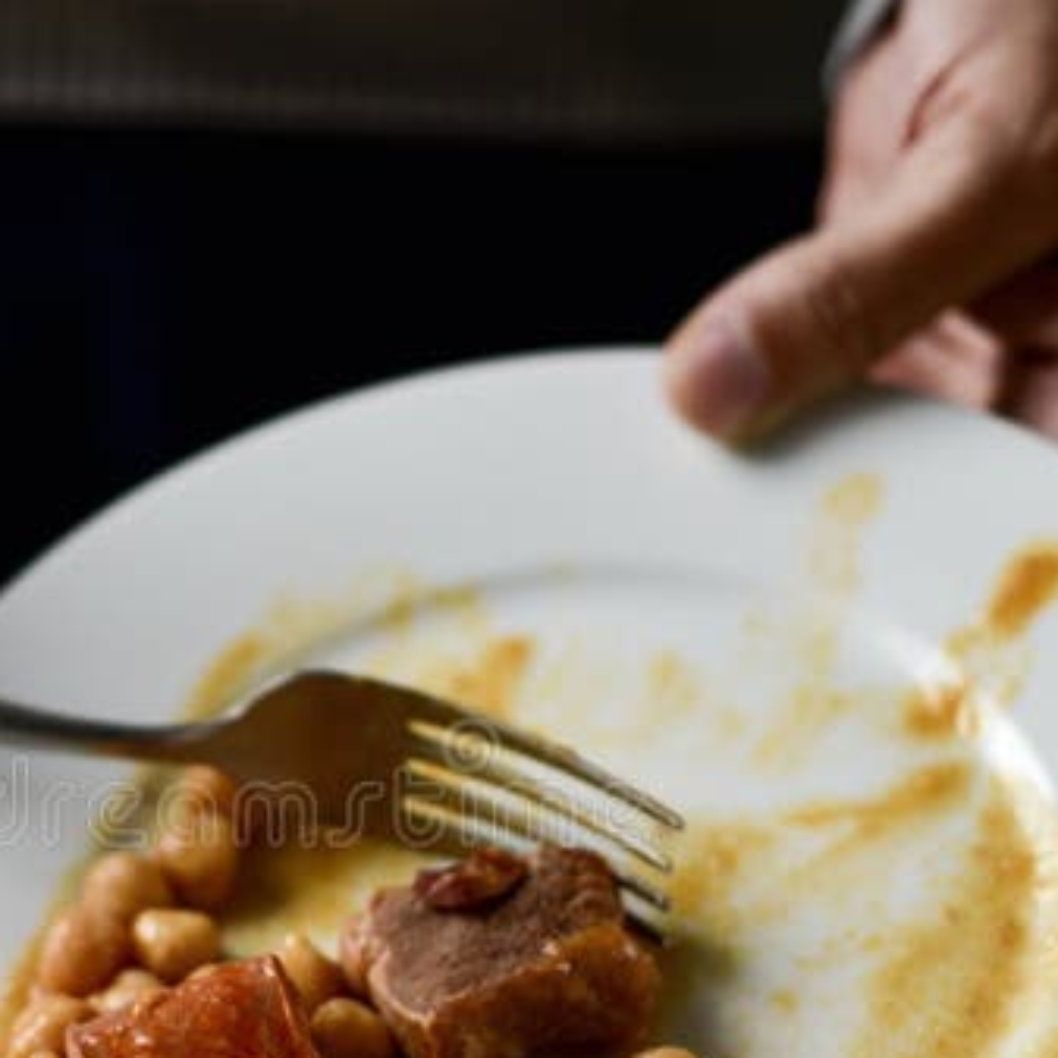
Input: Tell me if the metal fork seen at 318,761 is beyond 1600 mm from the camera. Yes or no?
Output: No
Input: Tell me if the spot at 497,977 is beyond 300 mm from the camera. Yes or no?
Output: Yes
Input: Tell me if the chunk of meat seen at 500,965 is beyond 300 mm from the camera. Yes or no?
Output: Yes
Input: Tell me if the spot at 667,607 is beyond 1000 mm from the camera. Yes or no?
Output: No
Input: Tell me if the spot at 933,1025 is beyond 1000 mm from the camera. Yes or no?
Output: No
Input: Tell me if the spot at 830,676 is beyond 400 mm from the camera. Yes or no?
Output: Yes
